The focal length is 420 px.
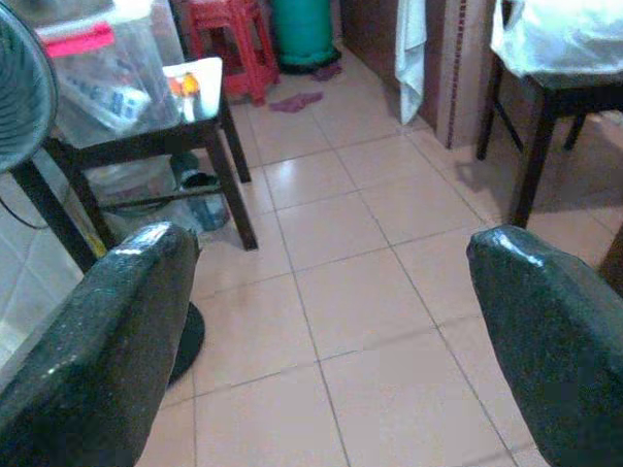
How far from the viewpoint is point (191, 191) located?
1054 mm

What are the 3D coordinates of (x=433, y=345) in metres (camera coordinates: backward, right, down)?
(-0.906, 0.264, 0.243)

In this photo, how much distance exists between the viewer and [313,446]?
2.606 ft

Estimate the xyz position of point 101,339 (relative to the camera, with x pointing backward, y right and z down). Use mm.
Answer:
(-59, -30, 15)

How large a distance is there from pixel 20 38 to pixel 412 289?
86.7 centimetres

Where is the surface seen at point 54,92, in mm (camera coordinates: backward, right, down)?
(-566, -346, -190)

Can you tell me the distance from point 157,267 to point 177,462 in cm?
87.3

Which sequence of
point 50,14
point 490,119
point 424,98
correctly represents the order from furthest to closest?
1. point 424,98
2. point 490,119
3. point 50,14

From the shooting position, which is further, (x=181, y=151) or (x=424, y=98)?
(x=424, y=98)

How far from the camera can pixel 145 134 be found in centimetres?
91.2

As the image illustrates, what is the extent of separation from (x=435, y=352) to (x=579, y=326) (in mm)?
894

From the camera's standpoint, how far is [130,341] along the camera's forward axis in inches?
2.60

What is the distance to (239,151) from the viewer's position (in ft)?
4.453

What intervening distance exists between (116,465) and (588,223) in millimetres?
1295

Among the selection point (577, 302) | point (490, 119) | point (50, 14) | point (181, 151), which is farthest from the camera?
point (490, 119)

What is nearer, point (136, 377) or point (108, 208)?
point (136, 377)

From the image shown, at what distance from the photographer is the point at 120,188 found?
1048 millimetres

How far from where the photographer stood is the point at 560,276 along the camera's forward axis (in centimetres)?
7.0

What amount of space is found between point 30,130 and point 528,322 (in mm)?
664

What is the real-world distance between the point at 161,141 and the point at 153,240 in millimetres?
921

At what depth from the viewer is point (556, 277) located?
0.070m

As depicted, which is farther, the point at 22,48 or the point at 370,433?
the point at 370,433

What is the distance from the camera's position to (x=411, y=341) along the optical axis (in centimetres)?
91.9
